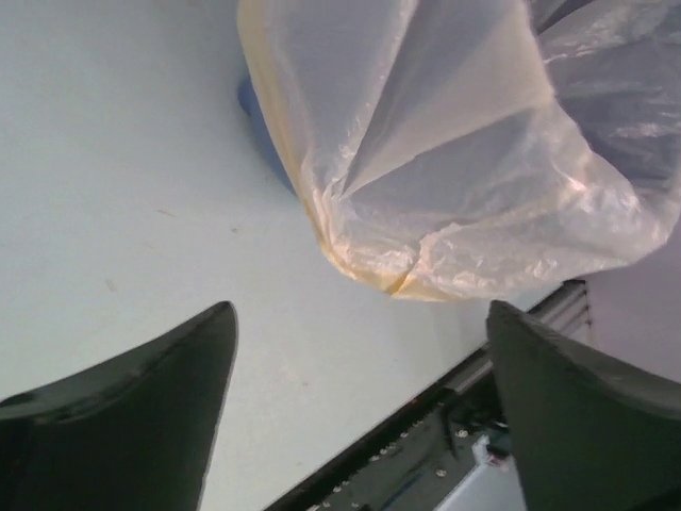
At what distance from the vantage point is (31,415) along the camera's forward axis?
6.3 cm

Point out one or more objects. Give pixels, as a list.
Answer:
- trash bin (262, 126)

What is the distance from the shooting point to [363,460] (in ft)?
1.593

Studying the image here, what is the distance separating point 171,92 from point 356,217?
0.203m

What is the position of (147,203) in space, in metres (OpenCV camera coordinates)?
(-0.145, -0.039, 0.353)

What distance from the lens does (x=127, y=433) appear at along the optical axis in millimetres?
83

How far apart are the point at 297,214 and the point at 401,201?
0.197 metres

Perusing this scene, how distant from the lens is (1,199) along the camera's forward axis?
300 mm

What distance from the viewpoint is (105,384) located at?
0.085 metres

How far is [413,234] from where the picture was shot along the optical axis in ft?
0.870

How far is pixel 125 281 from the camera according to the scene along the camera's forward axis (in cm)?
34.4

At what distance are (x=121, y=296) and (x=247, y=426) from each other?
0.155 meters

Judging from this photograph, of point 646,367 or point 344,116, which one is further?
point 646,367

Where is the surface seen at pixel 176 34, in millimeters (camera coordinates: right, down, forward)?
(-128, -173, 364)

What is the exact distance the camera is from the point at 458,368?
580 millimetres

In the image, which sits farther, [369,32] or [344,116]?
[344,116]

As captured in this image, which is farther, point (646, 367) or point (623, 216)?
point (646, 367)

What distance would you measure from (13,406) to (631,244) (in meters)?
0.256
